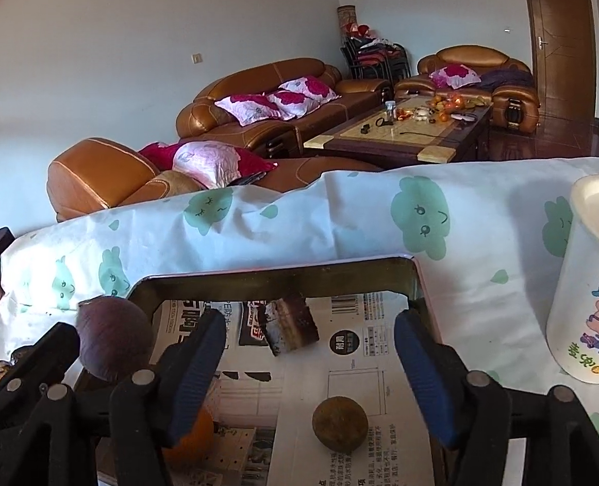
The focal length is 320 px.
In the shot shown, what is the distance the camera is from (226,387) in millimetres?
183

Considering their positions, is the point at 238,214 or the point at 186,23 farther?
the point at 186,23

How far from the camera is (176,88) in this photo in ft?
7.70

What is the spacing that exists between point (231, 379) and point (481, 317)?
169mm

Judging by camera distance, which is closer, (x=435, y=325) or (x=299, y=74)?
(x=435, y=325)

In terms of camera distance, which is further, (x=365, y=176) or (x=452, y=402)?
(x=365, y=176)

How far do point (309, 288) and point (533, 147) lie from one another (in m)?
3.12

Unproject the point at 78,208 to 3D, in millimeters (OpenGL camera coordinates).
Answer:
(-1023, 148, -1200)

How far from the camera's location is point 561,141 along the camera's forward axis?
2.27 meters

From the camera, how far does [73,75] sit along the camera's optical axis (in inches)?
64.47

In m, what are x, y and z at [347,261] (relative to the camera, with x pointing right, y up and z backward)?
(0.030, -0.012, -0.194)

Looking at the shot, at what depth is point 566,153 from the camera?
206.0cm

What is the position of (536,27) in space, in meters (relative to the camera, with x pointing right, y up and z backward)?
(2.819, 2.548, -2.285)

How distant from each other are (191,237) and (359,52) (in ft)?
13.11

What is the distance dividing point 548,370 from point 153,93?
109.90 inches

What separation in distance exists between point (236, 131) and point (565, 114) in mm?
3881

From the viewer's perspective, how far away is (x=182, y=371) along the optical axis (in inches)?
3.02

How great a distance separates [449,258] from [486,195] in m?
0.06

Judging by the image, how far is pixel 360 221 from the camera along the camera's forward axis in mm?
226

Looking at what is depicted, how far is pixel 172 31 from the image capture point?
2124 mm

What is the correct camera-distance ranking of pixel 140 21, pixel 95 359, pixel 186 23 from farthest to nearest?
pixel 186 23 > pixel 140 21 > pixel 95 359

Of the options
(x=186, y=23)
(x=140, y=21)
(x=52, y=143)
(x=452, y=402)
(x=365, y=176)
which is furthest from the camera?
(x=186, y=23)

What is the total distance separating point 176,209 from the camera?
0.879 ft
